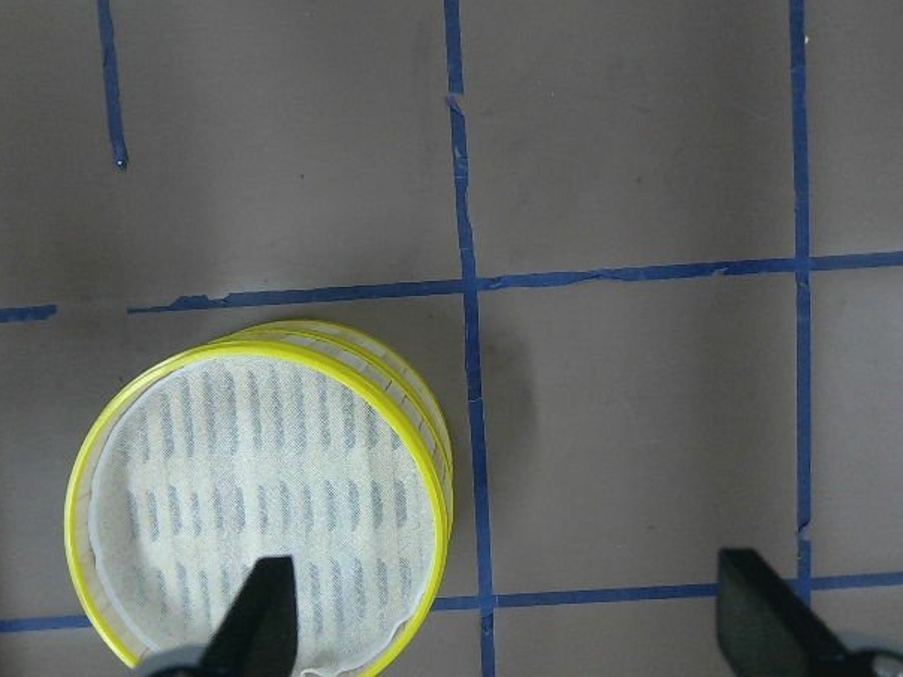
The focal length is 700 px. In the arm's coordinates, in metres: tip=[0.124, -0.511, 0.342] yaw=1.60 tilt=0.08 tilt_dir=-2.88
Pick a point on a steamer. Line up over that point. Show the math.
Steamer: at (251, 499)
Spot straight below the gripper: (477, 381)
Gap right in the picture ≈ -0.141 m
Gap up in the picture ≈ -0.060 m
Picture right, in the arm's axes = (cos(yaw), sin(yaw)) = (cos(1.60), sin(1.60)) = (-0.029, 1.000)
Picture up, in the arm's axes = (-sin(yaw), cos(yaw)) = (-1.000, -0.029)
Move = gap right · picture right + gap up · picture up = -0.141 · (-0.029, 1.000) + (-0.060) · (-1.000, -0.029) = (0.064, -0.139) m
Goal = tip + move = (0.124, -0.511) + (0.064, -0.139) = (0.188, -0.650) m
Length of the move = √(0.064² + (-0.139)²) = 0.153 m
Already lined up (within 0.02 m)? 0.153 ≥ 0.02, so no
